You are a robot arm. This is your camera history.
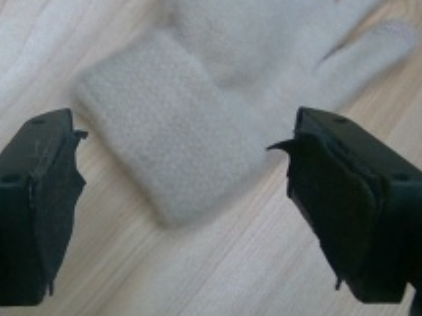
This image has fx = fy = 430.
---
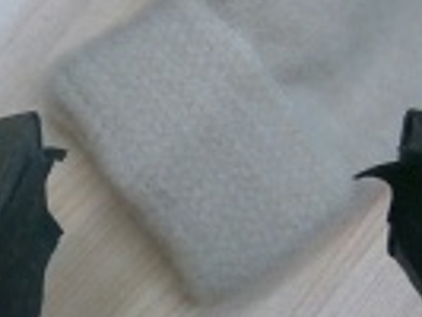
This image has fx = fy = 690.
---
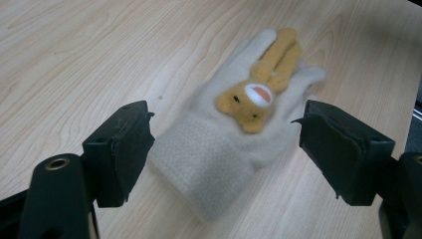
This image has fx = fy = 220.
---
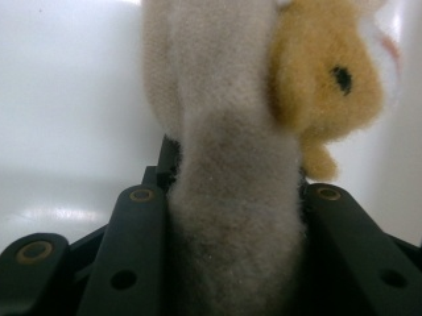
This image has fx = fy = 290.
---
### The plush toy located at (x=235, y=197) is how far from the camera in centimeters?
7.1 cm

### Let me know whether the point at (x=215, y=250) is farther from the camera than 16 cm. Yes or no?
no

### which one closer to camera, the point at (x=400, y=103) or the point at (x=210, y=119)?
the point at (x=210, y=119)

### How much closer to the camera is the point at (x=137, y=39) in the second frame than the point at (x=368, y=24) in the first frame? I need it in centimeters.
4.0 cm

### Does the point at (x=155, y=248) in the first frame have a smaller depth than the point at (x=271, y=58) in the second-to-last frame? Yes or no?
yes

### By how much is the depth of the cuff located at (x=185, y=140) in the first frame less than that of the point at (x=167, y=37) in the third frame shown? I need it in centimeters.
5.8 cm

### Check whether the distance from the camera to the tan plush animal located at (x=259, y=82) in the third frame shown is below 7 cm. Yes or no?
no

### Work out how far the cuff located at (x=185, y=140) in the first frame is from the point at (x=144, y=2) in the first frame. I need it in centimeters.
7.0 cm

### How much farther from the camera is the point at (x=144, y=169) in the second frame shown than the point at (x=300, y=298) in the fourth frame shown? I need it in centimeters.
11.9 cm

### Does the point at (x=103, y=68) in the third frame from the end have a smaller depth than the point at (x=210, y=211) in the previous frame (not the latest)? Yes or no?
no

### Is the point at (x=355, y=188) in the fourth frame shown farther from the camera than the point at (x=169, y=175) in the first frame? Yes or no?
no

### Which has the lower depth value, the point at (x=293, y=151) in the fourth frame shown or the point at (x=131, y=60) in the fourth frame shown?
the point at (x=293, y=151) in the fourth frame shown

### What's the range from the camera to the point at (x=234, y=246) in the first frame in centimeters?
18.5 cm

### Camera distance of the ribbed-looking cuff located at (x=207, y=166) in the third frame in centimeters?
15.2 cm

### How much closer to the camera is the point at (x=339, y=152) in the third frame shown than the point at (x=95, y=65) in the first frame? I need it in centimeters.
10.5 cm

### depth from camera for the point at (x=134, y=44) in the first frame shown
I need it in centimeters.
19.3 cm

